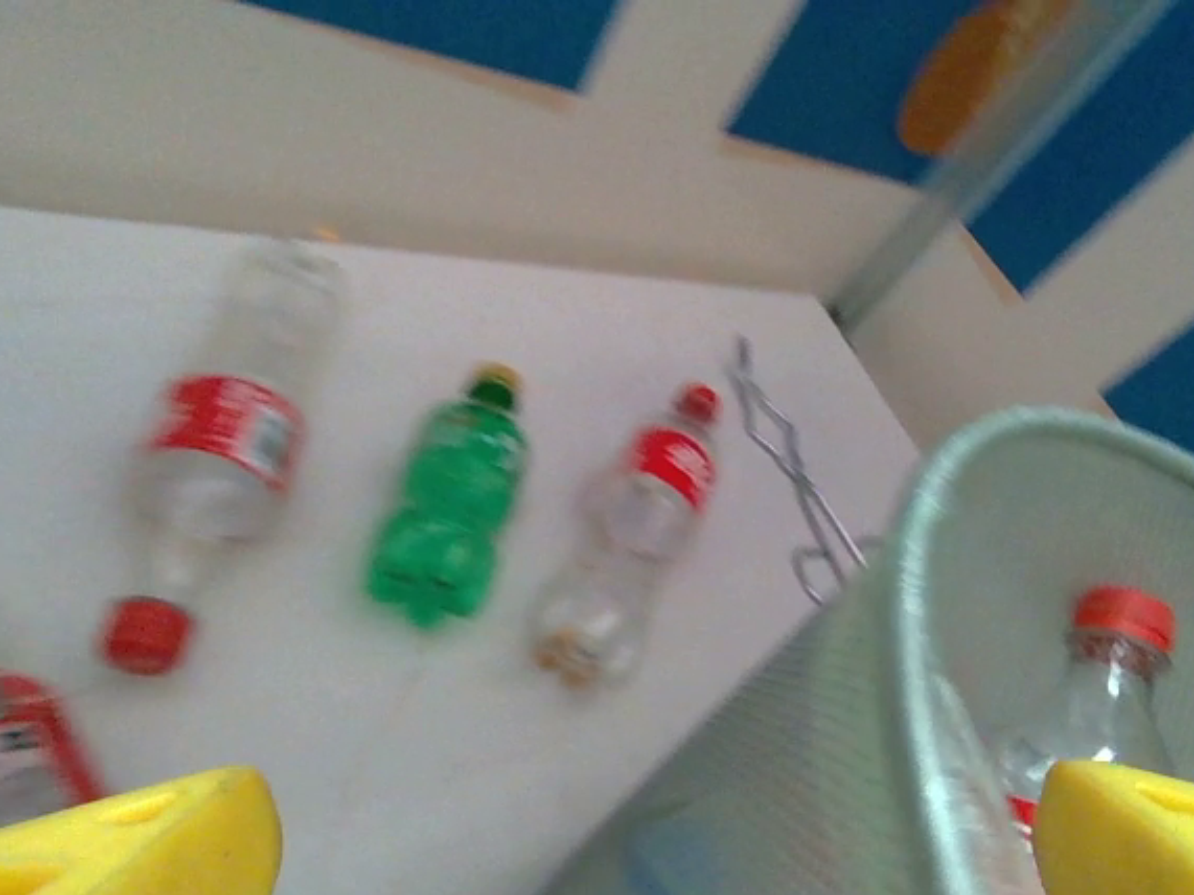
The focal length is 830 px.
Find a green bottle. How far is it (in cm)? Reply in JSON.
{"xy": [433, 559], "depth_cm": 37.2}
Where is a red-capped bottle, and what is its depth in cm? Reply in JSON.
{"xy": [1096, 716], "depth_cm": 26.0}
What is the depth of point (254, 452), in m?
0.351
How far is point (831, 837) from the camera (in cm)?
14.0
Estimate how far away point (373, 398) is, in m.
0.475
